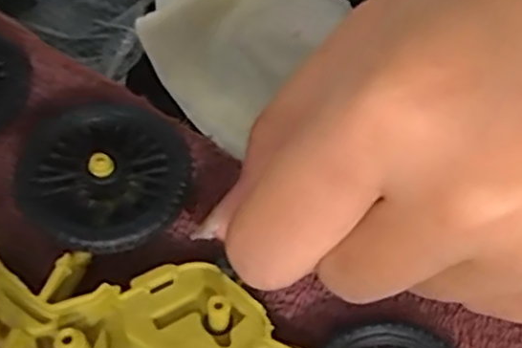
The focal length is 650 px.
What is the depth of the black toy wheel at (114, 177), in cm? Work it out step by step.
Edge pixels: (13, 178), (192, 177)
Real span ≈ 4.2 cm
Span in the image = √((192 − 13)² + (178 − 177)²) = 179 px
Depth = focal length × real span / span in the image = 650 × 4.2 / 179 = 15.3 cm
